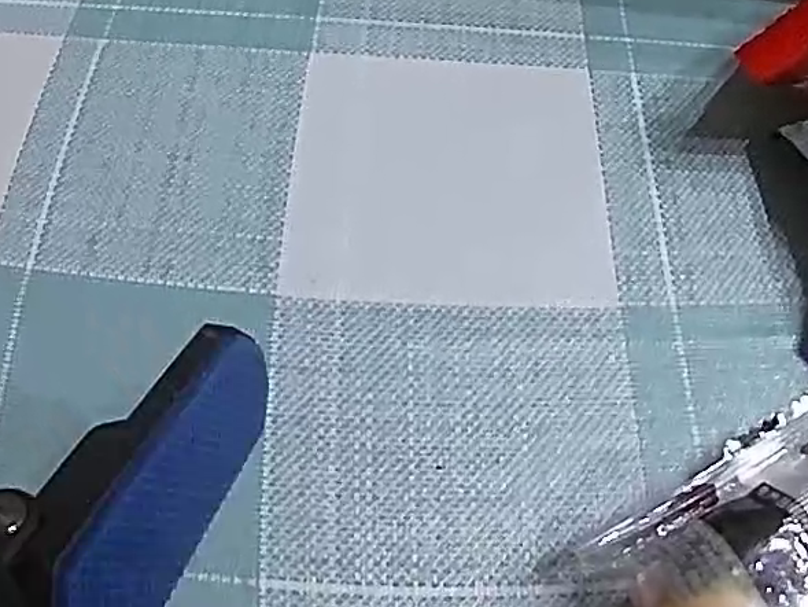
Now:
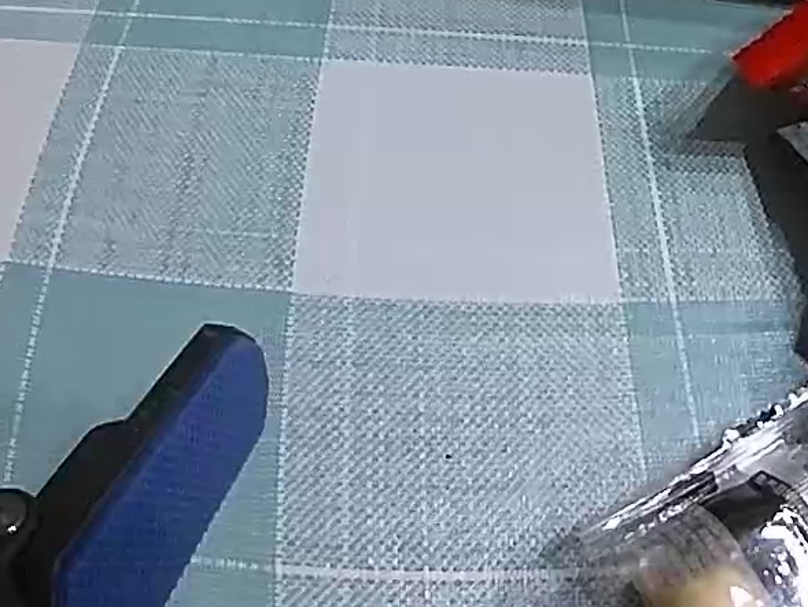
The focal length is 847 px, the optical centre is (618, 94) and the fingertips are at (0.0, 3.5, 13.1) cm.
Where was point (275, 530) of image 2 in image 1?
[259, 543]
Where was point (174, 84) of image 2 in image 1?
[160, 78]
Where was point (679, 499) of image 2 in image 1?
[679, 512]
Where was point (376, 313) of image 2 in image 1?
[365, 318]
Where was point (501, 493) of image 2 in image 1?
[494, 506]
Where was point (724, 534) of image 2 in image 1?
[725, 549]
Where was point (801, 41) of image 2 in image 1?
[806, 36]
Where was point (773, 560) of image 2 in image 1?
[775, 577]
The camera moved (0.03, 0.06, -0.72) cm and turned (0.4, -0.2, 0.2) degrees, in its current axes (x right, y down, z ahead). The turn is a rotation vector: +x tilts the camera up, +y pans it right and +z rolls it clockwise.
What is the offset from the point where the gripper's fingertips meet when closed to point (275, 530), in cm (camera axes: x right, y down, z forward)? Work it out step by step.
In image 1: (259, 543)
Lens distortion: too large to triangulate
Depth by eye ≈ 13.8 cm
Right of the camera ≈ -6.6 cm
Down from the camera ≈ 8.4 cm
Offset = (right, down, depth) − fingertips = (-6.6, 8.4, 13.8) − (0.0, 3.5, 13.1) = (-6.6, 4.9, 0.7) cm
Would closing now pinch that exact spot? no
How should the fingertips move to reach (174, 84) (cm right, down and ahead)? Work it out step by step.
In image 1: (160, 78)
Lens distortion: too large to triangulate
Depth by eye ≈ 20.4 cm
Right of the camera ≈ -11.8 cm
Down from the camera ≈ -0.3 cm
Offset = (right, down, depth) − fingertips = (-11.8, -0.3, 20.4) − (0.0, 3.5, 13.1) = (-11.8, -3.8, 7.3) cm
Would closing now pinch that exact spot? no
